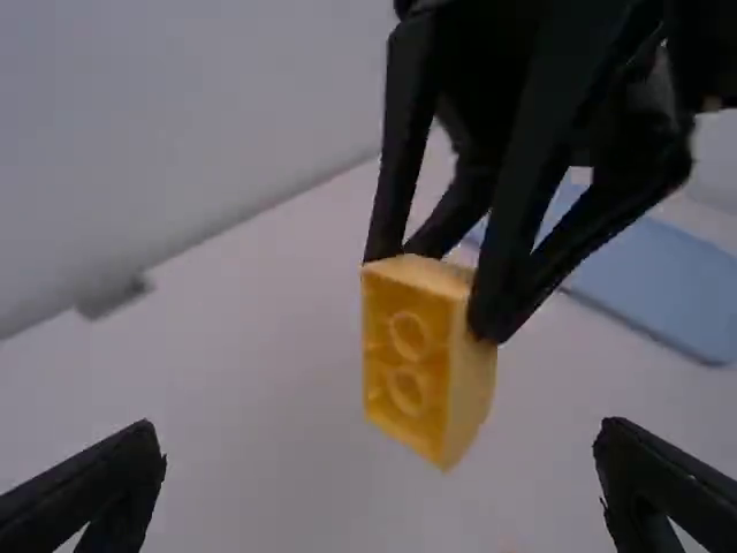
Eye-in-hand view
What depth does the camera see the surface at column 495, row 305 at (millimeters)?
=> 100
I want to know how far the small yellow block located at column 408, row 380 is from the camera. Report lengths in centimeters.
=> 11.3
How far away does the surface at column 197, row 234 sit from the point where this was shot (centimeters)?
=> 53.4
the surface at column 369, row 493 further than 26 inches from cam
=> no
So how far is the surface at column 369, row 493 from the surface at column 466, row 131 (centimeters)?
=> 27.7
